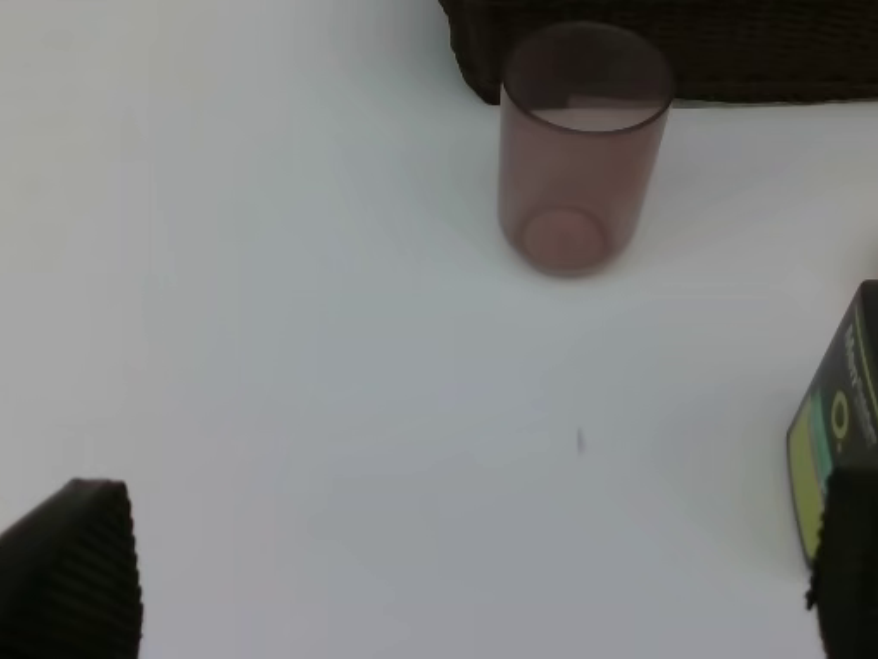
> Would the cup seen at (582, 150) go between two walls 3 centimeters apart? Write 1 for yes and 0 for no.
0
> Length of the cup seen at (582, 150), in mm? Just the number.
111
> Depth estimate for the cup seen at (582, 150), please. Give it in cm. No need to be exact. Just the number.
40
